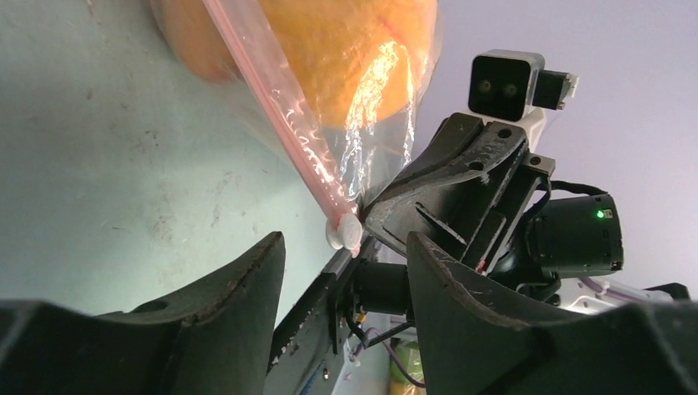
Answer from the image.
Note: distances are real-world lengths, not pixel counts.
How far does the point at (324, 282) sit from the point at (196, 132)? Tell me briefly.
22.9 cm
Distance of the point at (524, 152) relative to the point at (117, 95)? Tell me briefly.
approx 21.3 cm
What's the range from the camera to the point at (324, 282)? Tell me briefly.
Approximately 36.1 cm.
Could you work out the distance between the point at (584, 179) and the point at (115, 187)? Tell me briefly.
Approximately 72.2 cm.
